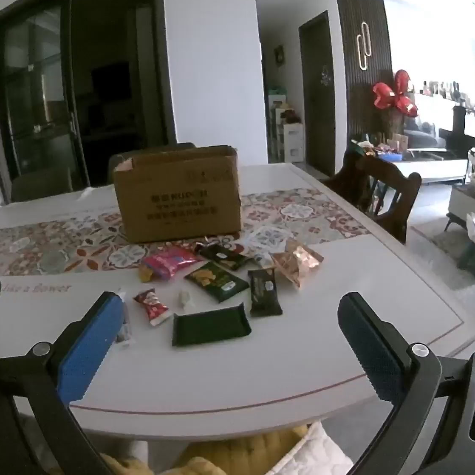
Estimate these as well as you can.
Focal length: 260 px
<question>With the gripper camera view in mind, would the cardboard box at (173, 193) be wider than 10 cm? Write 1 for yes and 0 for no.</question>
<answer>1</answer>
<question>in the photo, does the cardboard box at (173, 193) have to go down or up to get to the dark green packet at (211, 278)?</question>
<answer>down</answer>
